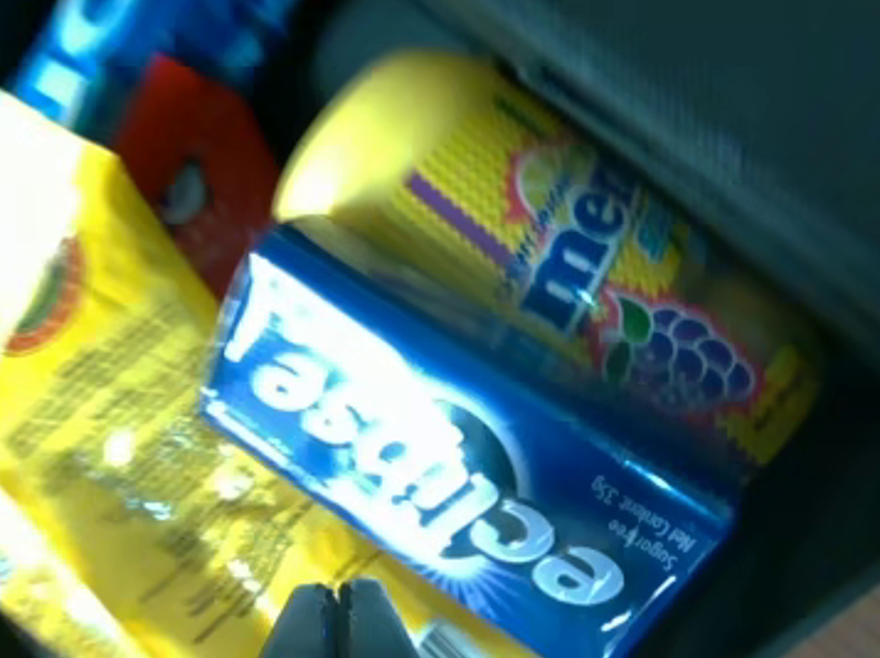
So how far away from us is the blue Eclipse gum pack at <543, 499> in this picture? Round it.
It's about 12 cm away.
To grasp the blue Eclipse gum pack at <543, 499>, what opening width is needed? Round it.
roughly 4 cm
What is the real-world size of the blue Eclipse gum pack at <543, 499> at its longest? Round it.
around 8 cm
